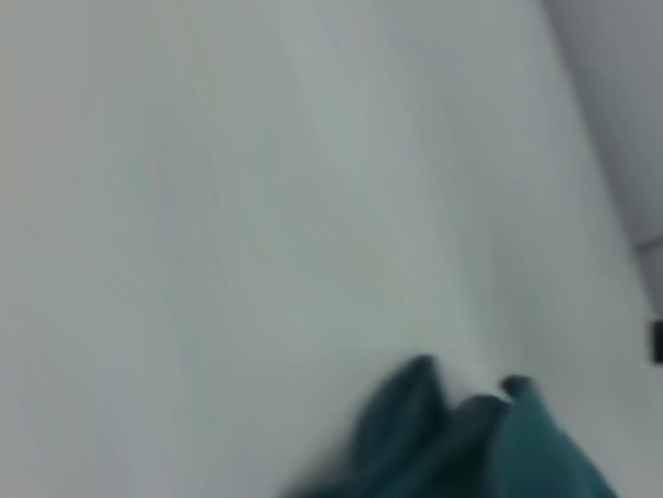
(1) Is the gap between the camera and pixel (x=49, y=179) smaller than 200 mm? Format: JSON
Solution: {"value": false}
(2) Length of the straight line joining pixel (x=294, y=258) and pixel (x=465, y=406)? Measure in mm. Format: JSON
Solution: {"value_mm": 95}
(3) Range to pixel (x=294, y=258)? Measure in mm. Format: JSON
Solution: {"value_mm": 496}
